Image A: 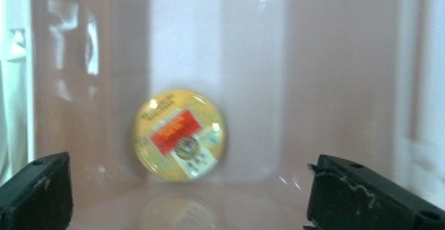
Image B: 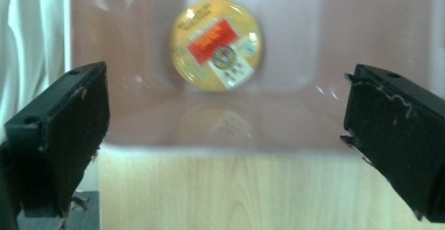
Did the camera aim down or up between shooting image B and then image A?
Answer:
Up.
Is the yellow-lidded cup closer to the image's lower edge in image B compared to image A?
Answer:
No.
